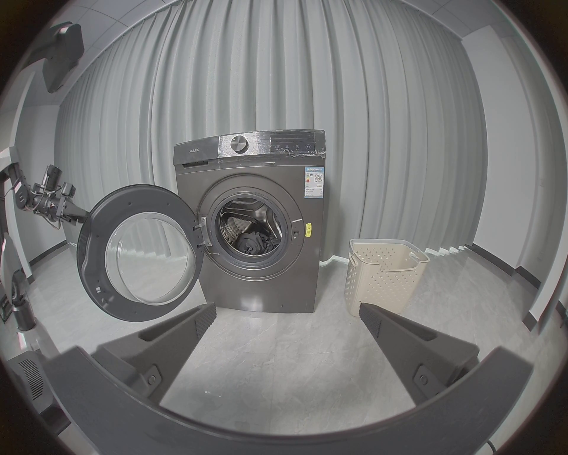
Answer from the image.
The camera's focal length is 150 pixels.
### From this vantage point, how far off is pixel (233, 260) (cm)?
approx. 66.3 cm

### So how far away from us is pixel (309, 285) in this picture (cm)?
approx. 67.2 cm

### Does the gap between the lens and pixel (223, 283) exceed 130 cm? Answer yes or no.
no

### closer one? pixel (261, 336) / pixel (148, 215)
pixel (148, 215)

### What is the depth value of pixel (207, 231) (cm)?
approx. 61.7 cm

